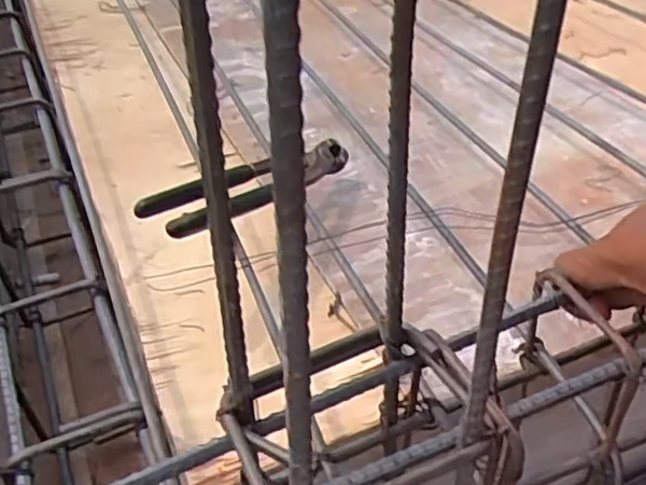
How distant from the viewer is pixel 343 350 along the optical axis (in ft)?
1.093

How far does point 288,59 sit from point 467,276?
1.227 feet

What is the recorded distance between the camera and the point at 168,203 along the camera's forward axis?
1.408 ft

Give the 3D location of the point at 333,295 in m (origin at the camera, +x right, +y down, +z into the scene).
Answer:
(0.007, 0.038, 0.494)

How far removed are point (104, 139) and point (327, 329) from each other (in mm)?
337

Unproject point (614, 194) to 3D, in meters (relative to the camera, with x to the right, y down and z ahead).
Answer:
(0.251, -0.041, 0.591)

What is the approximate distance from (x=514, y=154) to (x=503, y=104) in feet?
1.824

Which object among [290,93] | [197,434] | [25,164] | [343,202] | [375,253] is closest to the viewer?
[290,93]

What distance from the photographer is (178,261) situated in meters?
0.521

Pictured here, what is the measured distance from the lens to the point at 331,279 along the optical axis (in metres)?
0.501

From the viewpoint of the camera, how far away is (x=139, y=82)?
76.8 centimetres

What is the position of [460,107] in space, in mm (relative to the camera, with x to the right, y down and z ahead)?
(148, -146, 747)

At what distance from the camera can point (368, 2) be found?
967mm

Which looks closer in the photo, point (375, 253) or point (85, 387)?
point (375, 253)

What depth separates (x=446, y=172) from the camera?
0.624 m

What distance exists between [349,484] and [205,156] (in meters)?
0.144

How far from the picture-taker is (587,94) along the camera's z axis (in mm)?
737

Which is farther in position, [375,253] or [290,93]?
[375,253]

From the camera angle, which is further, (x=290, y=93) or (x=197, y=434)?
(x=197, y=434)

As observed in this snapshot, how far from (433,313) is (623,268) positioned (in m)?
0.153

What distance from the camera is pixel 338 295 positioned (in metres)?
0.492

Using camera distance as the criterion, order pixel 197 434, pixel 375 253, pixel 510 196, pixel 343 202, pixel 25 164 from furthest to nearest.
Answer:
pixel 25 164, pixel 343 202, pixel 375 253, pixel 197 434, pixel 510 196

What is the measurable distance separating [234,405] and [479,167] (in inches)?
15.79
